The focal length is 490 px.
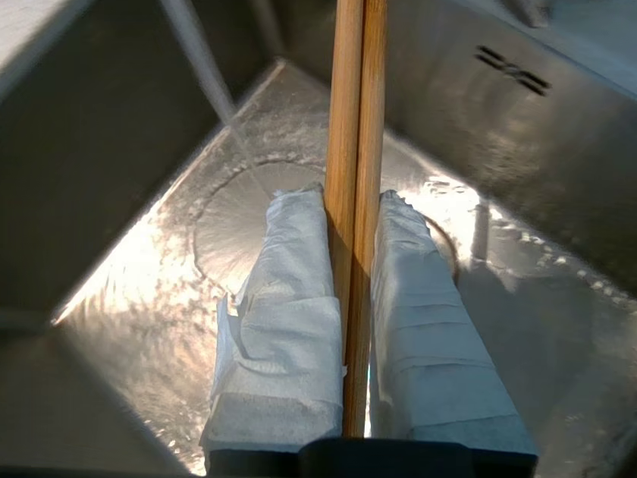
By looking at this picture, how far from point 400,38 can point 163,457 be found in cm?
41.0

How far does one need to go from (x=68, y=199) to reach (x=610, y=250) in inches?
18.32

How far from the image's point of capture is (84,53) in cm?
35.6

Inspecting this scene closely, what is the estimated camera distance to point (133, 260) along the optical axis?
0.499 metres

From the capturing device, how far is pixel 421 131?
45.0cm

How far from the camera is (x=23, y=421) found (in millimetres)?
364

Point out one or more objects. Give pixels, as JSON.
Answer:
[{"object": "chopstick", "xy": [356, 72]}]

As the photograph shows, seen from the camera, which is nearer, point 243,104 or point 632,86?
point 632,86

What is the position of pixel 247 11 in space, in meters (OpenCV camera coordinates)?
(-0.068, -0.216, 0.458)

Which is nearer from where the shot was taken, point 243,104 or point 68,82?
point 68,82

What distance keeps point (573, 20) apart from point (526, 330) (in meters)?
0.260

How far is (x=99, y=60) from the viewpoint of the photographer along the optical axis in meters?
0.371

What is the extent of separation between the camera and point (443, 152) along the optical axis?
0.456 meters

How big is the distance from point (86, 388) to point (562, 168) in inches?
18.04

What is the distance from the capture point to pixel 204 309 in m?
0.480

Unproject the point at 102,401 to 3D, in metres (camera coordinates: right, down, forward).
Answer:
(-0.207, 0.156, 0.460)

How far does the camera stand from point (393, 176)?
486 millimetres
